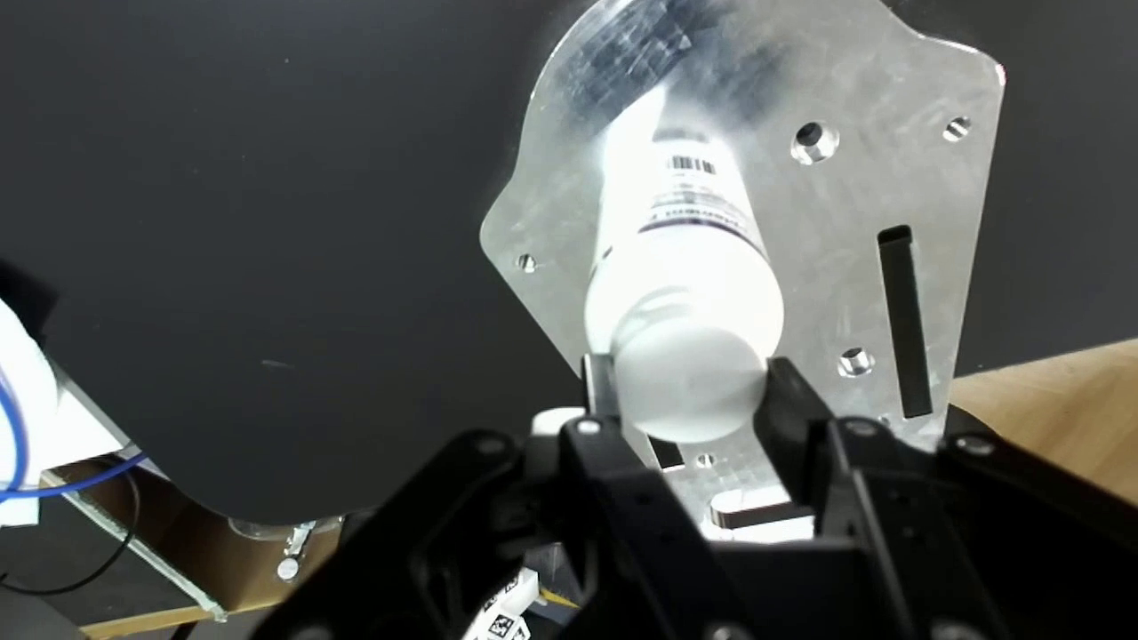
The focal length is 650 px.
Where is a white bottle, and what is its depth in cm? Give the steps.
Position in the image: (685, 296)
Edge pixels: (592, 276), (783, 302)
Span in pixels = √((783 − 592)² + (302 − 276)²) = 193 px
Physical span ≈ 5.0 cm
Depth = focal length × physical span / span in pixels = 650 × 5.0 / 193 = 16.8 cm
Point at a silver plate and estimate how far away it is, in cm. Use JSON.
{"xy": [788, 63], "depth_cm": 21.6}
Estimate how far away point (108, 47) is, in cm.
24.7
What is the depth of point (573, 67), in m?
0.225
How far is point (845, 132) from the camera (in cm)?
22.6
